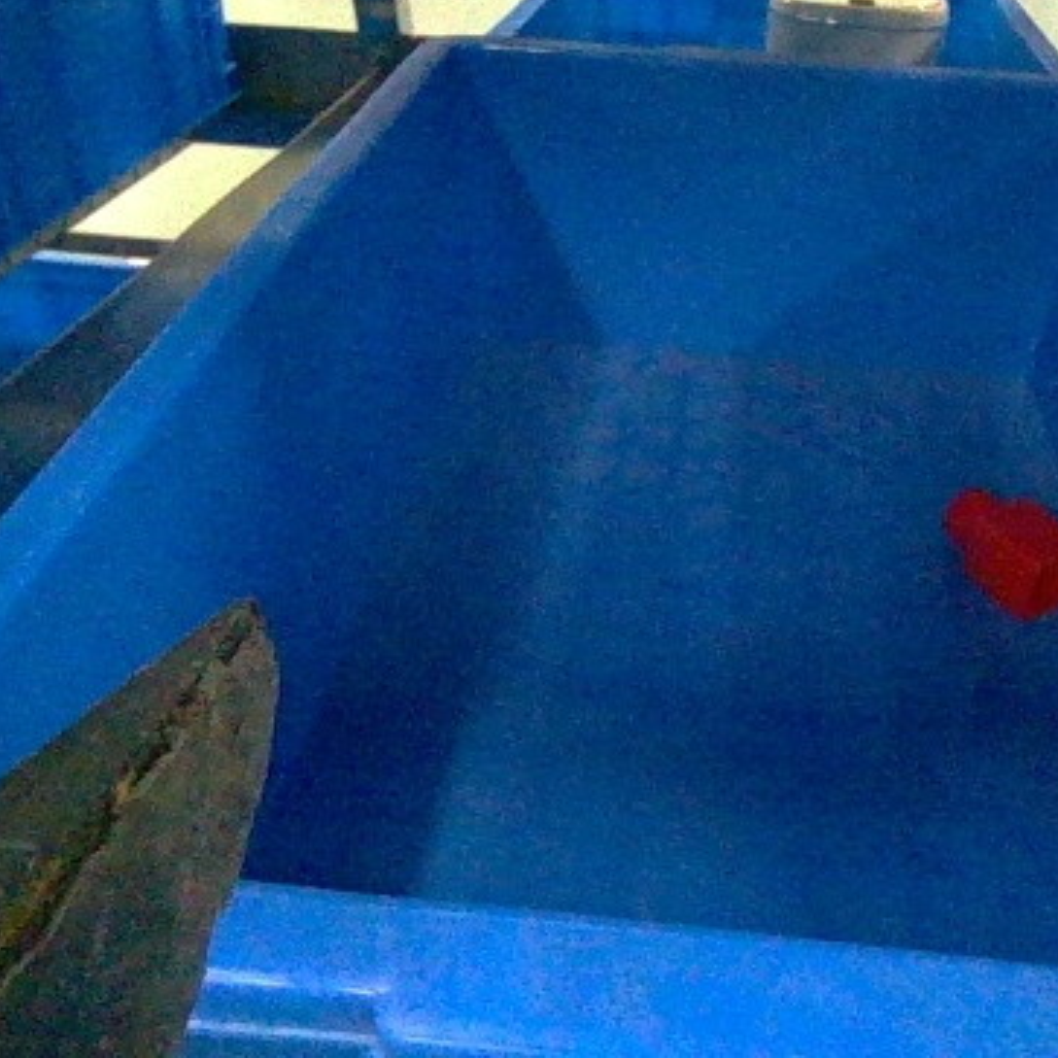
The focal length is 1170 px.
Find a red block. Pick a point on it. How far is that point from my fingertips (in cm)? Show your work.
Where the fingertips would meet: at (762, 643), depth: about 10.1 cm
Red block: at (1018, 555), depth: about 48.5 cm
Ahead = object depth - fingertip depth = 48.5 - 10.1 = 38.4 cm
Right of the fingertips: about 14.1 cm
Down from the fingertips: about 5.0 cm
Distance = sqrt(ahead^2 + right^2 + down^2) = sqrt(38.4^2 + 14.1^2 + 5.0^2) = 41.2 cm
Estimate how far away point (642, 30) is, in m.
1.001
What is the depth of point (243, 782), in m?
0.091
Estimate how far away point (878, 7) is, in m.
0.842
